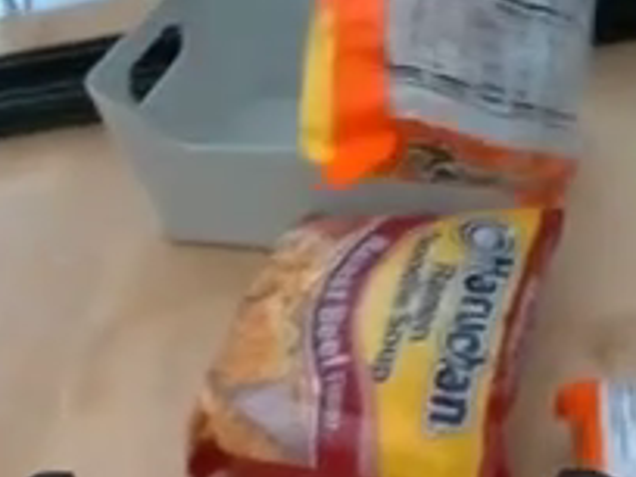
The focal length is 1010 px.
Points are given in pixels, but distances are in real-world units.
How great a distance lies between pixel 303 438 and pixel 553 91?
14.1 cm

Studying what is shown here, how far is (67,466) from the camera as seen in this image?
1.203 feet

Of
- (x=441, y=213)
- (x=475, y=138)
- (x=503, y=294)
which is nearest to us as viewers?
(x=475, y=138)

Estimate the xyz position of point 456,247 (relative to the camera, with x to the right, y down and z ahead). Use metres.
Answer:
(0.048, 0.004, 0.361)

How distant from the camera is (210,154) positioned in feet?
1.386

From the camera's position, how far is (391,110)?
202 millimetres

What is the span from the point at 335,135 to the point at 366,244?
6.84 inches

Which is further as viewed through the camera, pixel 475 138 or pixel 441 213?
pixel 441 213

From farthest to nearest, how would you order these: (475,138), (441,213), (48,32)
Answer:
1. (48,32)
2. (441,213)
3. (475,138)

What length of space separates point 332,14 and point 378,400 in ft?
0.504

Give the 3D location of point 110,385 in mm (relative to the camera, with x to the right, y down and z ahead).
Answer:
(-84, 59, 400)

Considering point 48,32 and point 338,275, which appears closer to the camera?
point 338,275

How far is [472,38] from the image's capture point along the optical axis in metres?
0.215

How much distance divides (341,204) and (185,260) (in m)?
0.084

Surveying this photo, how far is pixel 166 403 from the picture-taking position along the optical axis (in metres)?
0.385

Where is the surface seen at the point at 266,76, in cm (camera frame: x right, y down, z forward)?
(-2.8, -8.4, 54.4)

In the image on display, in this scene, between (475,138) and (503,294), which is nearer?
(475,138)

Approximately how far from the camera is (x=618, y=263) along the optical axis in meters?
0.400

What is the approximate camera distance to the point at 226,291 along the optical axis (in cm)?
43.2

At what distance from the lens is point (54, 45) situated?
2.037 feet

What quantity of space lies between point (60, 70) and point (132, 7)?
0.095 m

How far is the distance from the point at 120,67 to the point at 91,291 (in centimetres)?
10.1

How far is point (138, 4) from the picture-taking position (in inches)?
26.99
